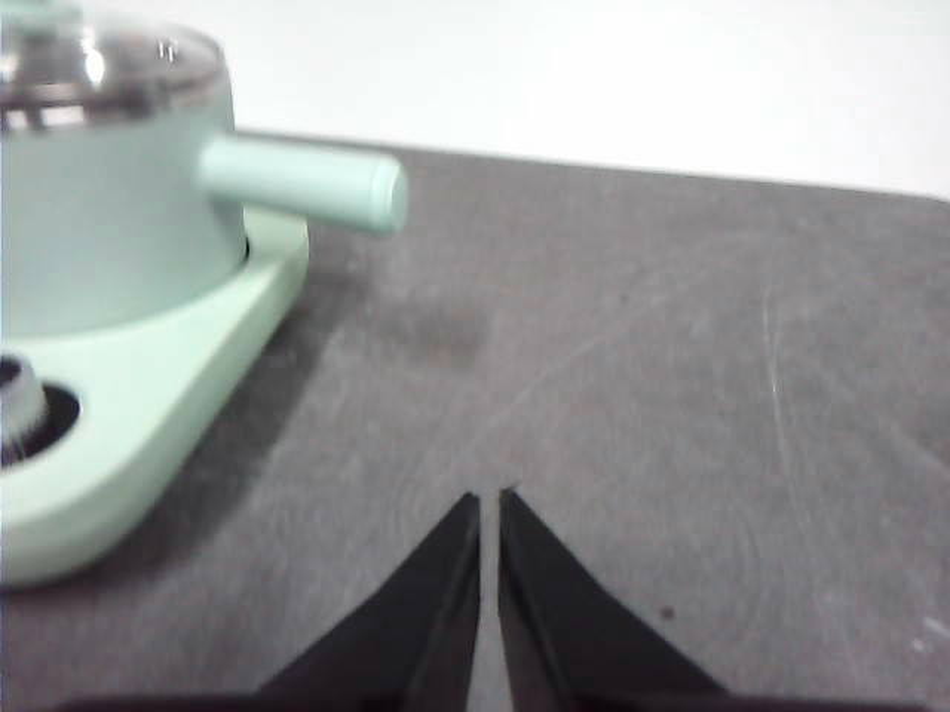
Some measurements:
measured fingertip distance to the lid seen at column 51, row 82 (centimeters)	22.4
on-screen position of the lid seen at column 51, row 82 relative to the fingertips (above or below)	above
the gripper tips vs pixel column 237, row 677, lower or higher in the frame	higher
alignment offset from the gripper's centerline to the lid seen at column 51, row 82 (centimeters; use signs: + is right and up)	(-15.1, 7.6)
